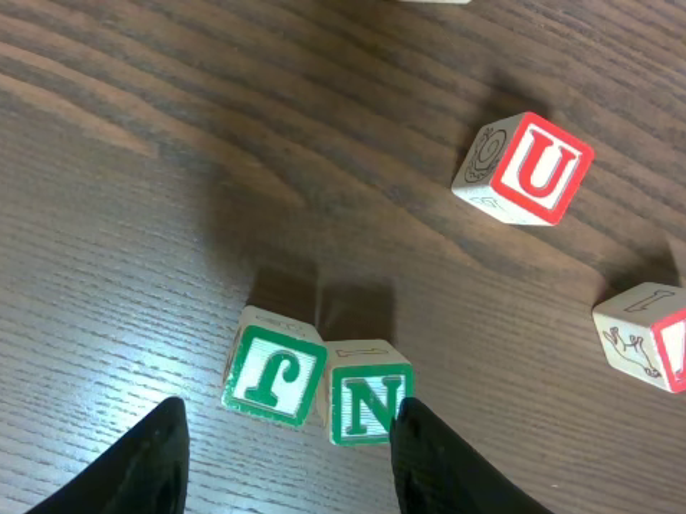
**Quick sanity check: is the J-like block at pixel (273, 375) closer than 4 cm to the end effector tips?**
No

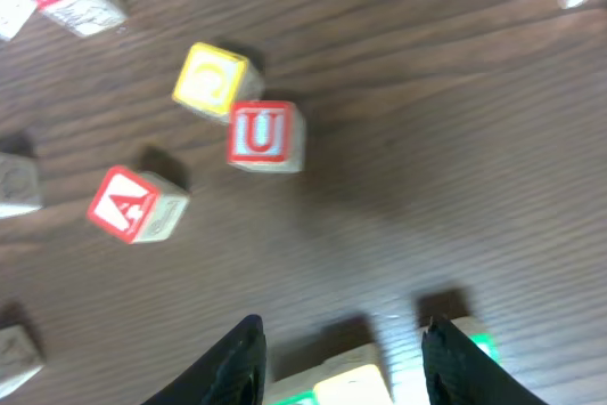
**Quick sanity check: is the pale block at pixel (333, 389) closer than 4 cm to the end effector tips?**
No

